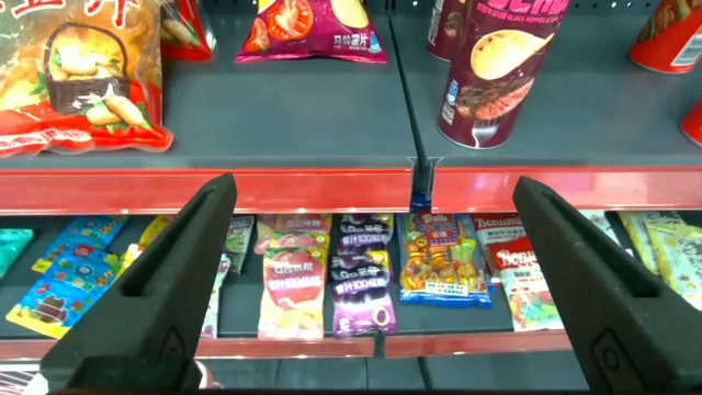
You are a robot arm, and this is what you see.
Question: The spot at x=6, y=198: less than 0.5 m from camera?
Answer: Yes.

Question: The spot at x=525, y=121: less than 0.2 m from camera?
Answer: No.

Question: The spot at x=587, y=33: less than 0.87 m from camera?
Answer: Yes.

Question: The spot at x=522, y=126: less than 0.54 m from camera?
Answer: Yes.

